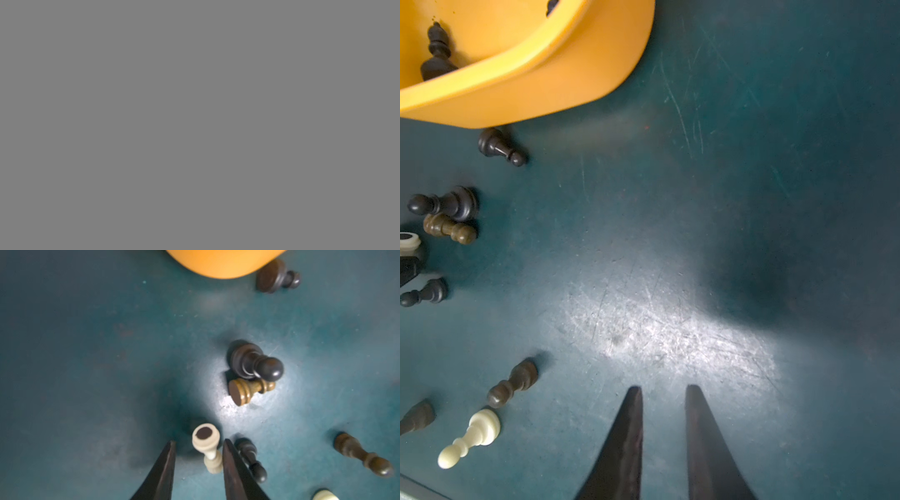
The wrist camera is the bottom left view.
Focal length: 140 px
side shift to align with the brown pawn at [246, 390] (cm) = right 2.7
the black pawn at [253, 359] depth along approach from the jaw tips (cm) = 0.5
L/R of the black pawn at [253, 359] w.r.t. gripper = right
